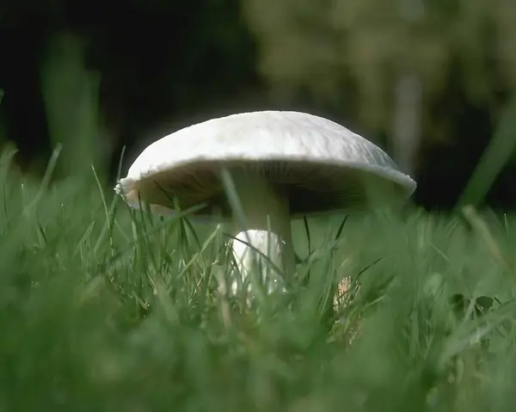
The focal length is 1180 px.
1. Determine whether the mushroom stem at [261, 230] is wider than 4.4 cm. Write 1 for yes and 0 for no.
0
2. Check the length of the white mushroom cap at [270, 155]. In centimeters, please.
8.5
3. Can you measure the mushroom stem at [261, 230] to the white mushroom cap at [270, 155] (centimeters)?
6.0
